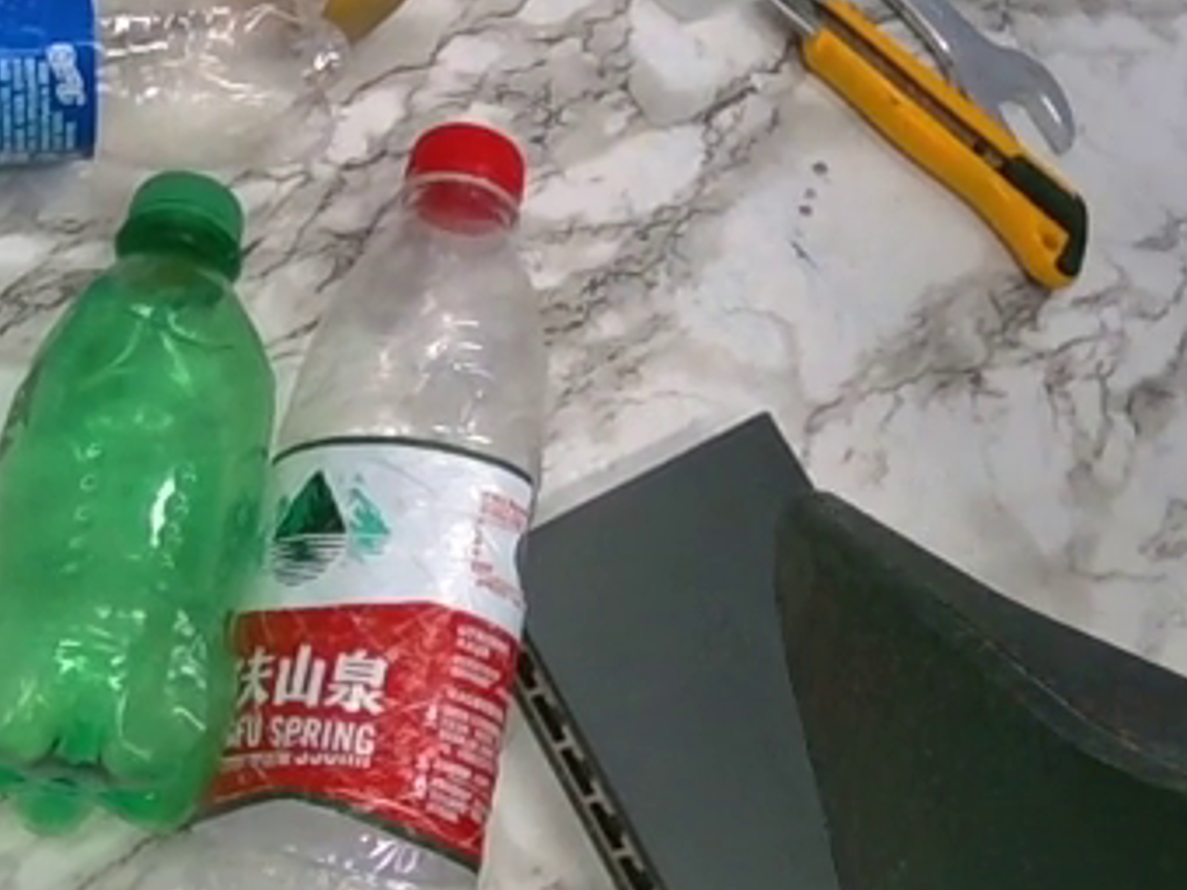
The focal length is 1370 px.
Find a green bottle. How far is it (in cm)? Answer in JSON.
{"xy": [85, 682], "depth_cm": 25.6}
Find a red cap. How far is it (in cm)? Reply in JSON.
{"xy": [459, 148], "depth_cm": 36.2}
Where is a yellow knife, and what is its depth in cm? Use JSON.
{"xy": [891, 89], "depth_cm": 46.6}
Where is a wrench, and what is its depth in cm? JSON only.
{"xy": [993, 71], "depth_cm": 50.0}
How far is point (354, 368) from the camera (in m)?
0.320
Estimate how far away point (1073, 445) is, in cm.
44.9
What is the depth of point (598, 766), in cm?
32.6
